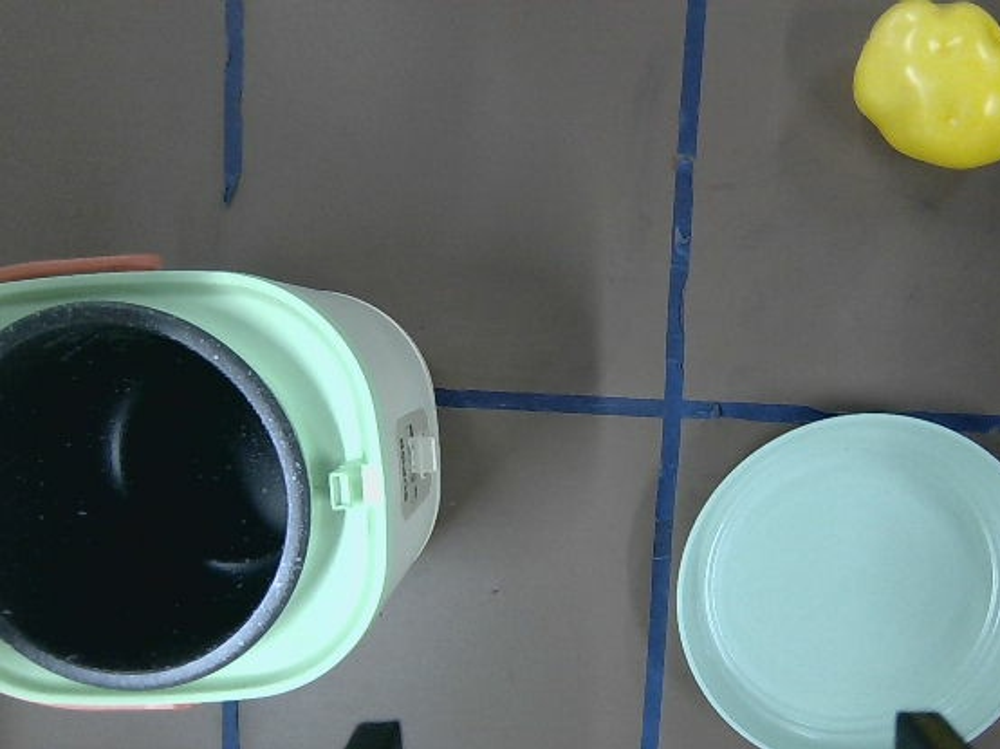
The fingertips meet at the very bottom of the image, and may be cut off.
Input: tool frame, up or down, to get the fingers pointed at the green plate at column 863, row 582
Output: It's down.
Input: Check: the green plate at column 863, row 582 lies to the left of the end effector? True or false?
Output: False
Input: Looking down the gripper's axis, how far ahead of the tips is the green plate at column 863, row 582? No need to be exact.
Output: 12in more.
